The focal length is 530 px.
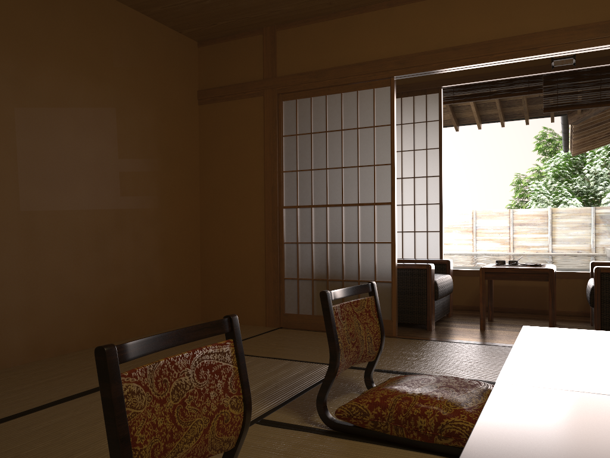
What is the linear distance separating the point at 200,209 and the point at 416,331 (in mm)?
2147

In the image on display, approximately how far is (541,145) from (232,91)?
1677 centimetres

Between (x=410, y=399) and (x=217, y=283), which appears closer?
(x=410, y=399)

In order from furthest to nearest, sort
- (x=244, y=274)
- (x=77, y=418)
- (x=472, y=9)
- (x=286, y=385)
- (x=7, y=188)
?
1. (x=244, y=274)
2. (x=472, y=9)
3. (x=7, y=188)
4. (x=286, y=385)
5. (x=77, y=418)

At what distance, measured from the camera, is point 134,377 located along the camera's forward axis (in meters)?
1.13

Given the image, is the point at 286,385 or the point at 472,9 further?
the point at 472,9

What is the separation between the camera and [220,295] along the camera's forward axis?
4653 millimetres

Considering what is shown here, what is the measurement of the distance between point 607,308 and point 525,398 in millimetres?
2776

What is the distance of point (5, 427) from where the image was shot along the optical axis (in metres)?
2.14

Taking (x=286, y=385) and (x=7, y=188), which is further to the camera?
(x=7, y=188)

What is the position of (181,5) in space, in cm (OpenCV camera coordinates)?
(-93, -176, 397)

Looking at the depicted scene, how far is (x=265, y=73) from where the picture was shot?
441cm

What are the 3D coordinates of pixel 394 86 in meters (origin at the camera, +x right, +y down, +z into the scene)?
(0.67, -1.14, 3.95)

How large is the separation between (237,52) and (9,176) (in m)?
2.21

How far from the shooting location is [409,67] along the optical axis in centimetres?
386

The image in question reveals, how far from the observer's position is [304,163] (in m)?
8.20

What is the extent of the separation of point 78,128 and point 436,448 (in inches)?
119

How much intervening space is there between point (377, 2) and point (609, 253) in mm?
7029

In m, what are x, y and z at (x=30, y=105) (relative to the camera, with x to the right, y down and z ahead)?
(-1.69, -0.83, 3.26)

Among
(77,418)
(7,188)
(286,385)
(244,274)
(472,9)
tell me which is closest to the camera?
(77,418)

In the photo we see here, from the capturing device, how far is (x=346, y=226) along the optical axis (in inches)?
306

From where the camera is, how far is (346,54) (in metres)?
4.09

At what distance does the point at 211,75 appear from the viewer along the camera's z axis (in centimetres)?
467
